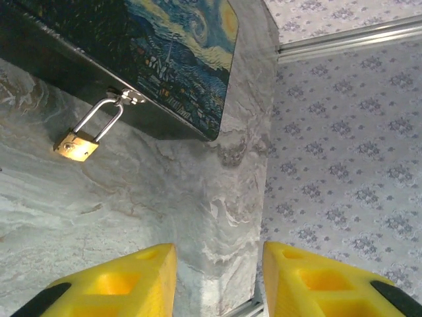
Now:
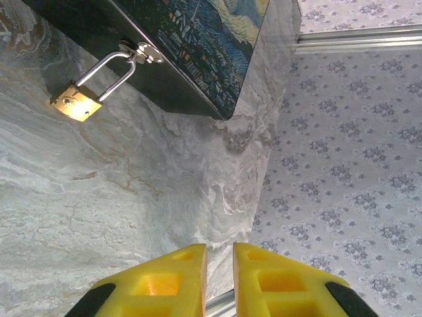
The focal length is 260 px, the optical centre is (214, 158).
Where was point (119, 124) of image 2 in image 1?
[117, 158]
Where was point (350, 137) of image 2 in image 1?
[342, 135]
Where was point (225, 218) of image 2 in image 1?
[231, 231]
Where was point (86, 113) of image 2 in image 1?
[86, 153]
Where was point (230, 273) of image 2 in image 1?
[244, 284]
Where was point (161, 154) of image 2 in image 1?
[160, 179]
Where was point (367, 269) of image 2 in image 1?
[379, 263]
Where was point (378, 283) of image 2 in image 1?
[392, 275]
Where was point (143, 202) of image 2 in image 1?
[148, 225]
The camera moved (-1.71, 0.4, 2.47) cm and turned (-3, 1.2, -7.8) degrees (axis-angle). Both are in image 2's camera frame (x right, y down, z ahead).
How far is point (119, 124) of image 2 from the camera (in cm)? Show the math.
In image 1: (117, 158)
Lens distortion: small
Without the rotation = (117, 158) rotated by (3, -1.2, 7.8) degrees = (112, 131)
Disparity in x = 112 - 119 = -7 px, too small to triangulate
Depth by eye ≈ 26.3 cm
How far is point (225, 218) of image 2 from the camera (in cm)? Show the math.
In image 1: (231, 231)
Lens distortion: small
Without the rotation = (231, 231) rotated by (3, -1.2, 7.8) degrees = (216, 218)
Disparity in x = 216 - 225 = -9 px, too small to triangulate
Depth by eye ≈ 50.1 cm
